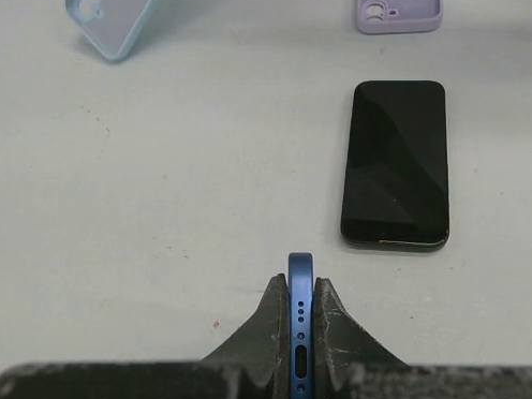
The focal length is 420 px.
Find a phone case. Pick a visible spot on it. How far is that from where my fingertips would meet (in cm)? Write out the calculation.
Where the fingertips would meet: at (305, 285), depth ≈ 14.9 cm
Phone case: at (394, 2), depth ≈ 38.3 cm
Forward = object depth − fingertip depth = 38.3 − 14.9 = 23.4 cm
Right of the fingertips ≈ 7.9 cm
Down from the fingertips ≈ -23.2 cm
Straight-line distance = √(forward² + right² + down²) = √(23.4² + 7.9² + (-23.2)²) = 33.9 cm
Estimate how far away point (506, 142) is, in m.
0.307
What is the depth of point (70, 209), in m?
0.338
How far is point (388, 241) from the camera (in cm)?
27.9
